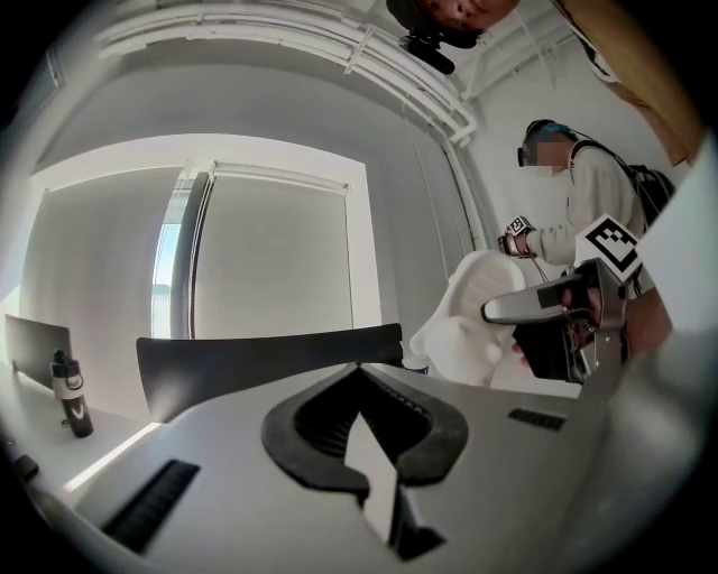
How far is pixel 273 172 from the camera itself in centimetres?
71.0

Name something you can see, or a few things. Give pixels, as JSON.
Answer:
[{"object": "person", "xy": [572, 190]}]

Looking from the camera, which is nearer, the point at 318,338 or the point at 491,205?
the point at 318,338

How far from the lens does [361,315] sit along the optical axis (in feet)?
2.493

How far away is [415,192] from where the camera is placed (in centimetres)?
97.9

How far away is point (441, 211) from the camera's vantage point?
1104mm

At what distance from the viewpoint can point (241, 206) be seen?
0.636 metres

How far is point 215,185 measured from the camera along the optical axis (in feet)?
1.905

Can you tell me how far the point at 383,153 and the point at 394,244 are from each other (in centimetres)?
64.7

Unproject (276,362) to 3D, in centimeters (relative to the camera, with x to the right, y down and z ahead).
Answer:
(-21.2, 20.5, 38.7)

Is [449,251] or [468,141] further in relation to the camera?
[468,141]

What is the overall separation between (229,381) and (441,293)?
1016mm

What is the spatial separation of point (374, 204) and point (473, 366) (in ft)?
2.493

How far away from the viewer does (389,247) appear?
73.3cm

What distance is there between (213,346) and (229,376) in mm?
82

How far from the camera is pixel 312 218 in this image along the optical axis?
31.58 inches

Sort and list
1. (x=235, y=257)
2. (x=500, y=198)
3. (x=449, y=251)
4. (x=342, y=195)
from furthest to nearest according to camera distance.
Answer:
1. (x=500, y=198)
2. (x=449, y=251)
3. (x=342, y=195)
4. (x=235, y=257)

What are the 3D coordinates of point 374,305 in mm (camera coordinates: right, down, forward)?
(63, 90, 681)
